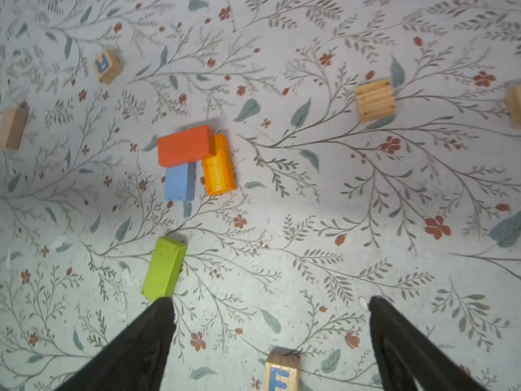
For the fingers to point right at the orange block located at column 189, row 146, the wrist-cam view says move up.
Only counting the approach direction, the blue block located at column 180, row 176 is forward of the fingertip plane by 16.6 centimeters.
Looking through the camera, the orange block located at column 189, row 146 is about 23.4 centimeters away.
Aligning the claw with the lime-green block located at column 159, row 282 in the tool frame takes 11.7 centimeters left and 11.0 centimeters down.
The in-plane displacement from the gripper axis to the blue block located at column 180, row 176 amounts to 9.8 centimeters left and 2.0 centimeters down.
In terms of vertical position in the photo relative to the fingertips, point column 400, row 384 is further down.
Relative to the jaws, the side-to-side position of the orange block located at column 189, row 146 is 8.2 centimeters left.
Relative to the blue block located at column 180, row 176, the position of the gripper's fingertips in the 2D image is lower.
